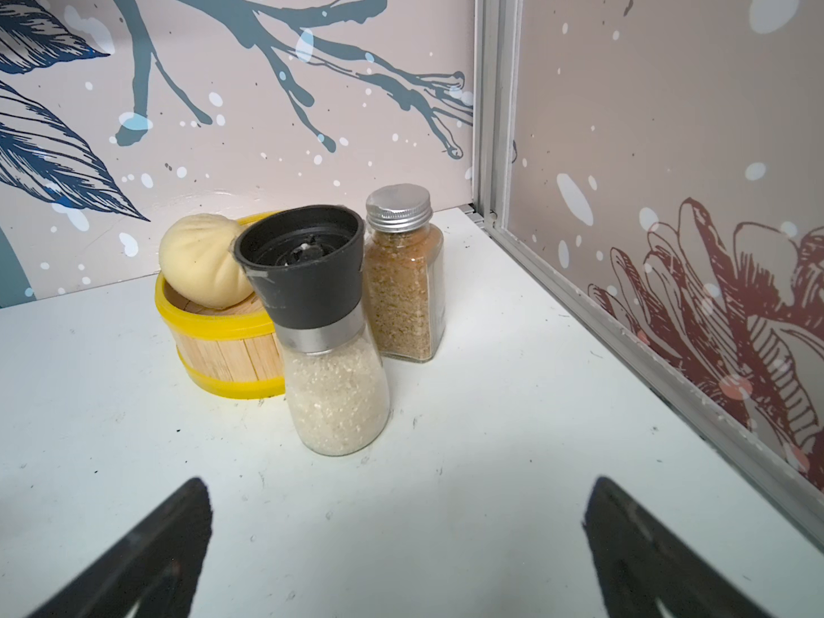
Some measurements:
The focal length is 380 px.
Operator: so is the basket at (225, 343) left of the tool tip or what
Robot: Yes
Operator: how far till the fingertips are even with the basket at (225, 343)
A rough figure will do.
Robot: 140 millimetres
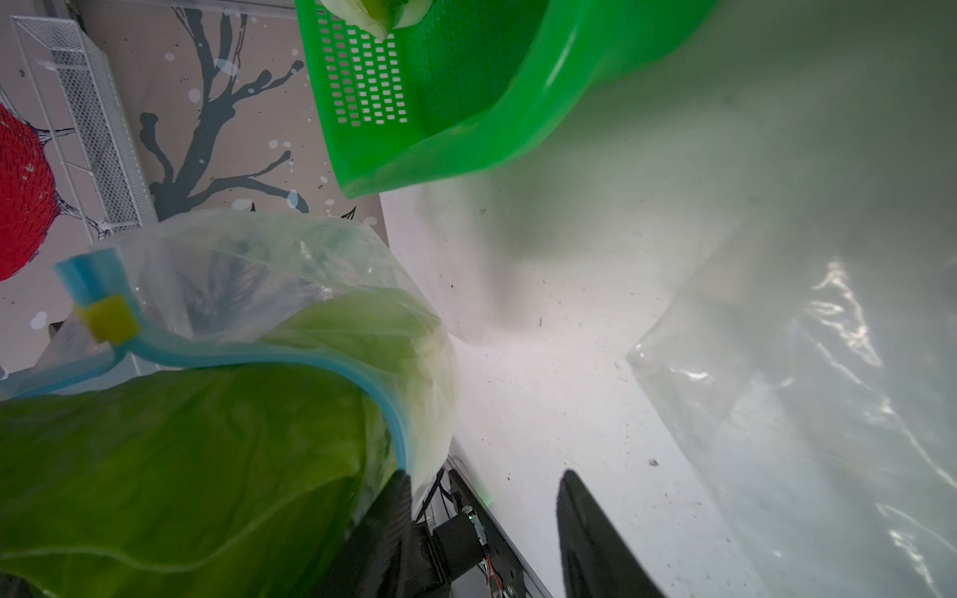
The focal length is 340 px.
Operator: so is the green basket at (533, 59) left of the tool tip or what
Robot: No
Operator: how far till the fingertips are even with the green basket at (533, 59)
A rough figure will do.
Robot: 27 millimetres
